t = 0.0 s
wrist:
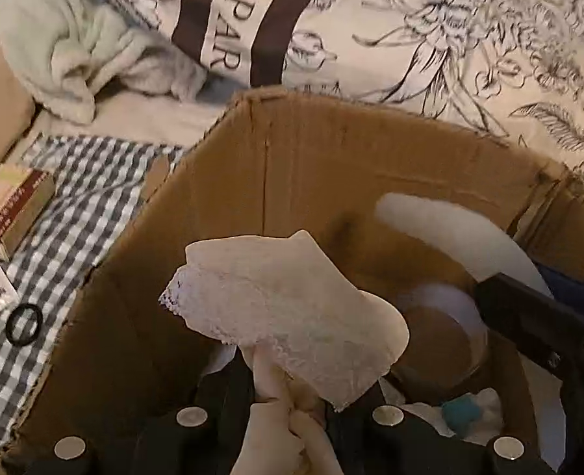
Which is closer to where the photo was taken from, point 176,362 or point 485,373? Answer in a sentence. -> Point 176,362 is in front.
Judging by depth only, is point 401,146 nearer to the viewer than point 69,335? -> no
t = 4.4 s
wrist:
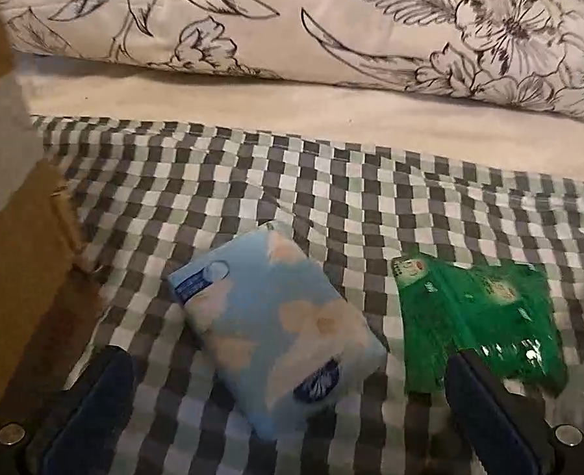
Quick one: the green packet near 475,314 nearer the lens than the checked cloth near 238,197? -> yes
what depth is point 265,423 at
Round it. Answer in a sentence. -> It's 12 centimetres away.
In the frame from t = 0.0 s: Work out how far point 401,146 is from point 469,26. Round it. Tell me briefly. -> Approximately 28 centimetres.
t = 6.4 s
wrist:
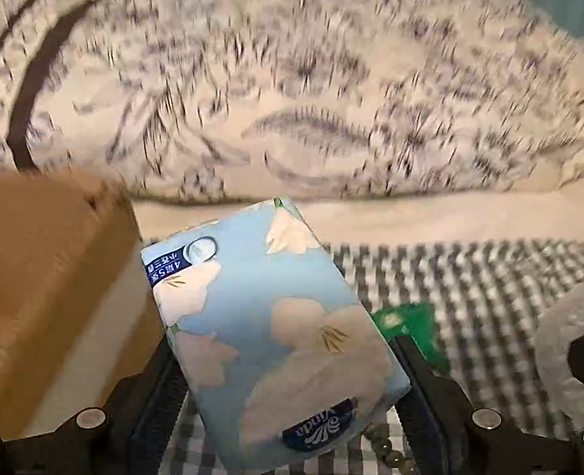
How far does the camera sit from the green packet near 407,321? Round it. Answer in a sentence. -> It's roughly 29 centimetres from the lens.
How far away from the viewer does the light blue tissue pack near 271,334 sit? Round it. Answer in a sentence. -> Its depth is about 10 centimetres.
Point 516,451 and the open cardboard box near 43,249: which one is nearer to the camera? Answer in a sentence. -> That would be point 516,451.
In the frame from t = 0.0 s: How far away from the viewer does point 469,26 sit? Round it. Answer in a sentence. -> The camera is 39 centimetres from point 469,26.
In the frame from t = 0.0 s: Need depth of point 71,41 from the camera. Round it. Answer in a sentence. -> It's roughly 44 centimetres from the lens.
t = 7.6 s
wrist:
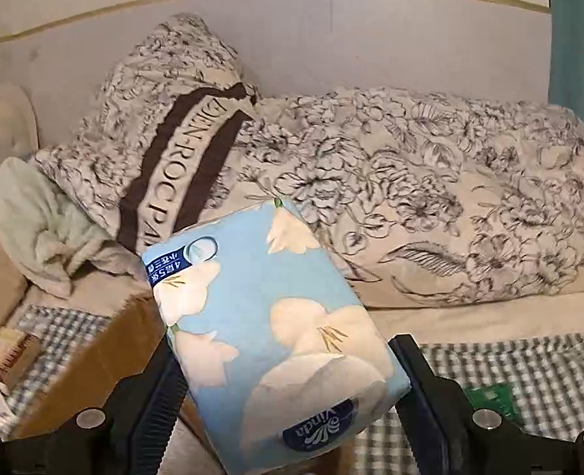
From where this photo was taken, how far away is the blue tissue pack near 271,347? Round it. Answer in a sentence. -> It's roughly 9 centimetres from the lens.
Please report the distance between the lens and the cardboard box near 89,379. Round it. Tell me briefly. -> Close to 30 centimetres.
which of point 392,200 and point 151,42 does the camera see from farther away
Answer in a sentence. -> Point 151,42 is the farther one.
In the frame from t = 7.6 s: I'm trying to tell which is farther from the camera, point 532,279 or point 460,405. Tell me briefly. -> Point 532,279, I'd say.
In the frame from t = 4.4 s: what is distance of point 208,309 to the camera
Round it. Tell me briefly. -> Approximately 14 centimetres.
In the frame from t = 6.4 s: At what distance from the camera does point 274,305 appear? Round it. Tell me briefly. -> Roughly 10 centimetres from the viewpoint.
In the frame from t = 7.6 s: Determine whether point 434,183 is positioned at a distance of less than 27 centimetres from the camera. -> no
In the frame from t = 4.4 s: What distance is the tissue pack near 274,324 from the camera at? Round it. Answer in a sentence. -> It's 14 centimetres away.
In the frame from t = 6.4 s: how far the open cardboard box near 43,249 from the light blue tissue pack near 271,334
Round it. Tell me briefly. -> Approximately 22 centimetres.
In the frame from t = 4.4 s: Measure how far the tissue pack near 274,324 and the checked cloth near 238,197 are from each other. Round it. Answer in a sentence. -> My estimate is 9 centimetres.
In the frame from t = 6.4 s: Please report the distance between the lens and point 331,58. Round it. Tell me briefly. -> Close to 44 centimetres.
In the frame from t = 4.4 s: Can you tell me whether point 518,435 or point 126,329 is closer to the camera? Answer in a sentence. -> Point 518,435 is closest.
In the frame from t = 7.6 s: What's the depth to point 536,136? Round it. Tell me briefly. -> Roughly 71 centimetres.
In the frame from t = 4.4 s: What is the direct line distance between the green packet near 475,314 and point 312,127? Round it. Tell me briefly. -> Estimated: 17 centimetres.
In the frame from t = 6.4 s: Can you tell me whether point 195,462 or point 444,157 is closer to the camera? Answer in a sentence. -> Pretty sure it's point 195,462.
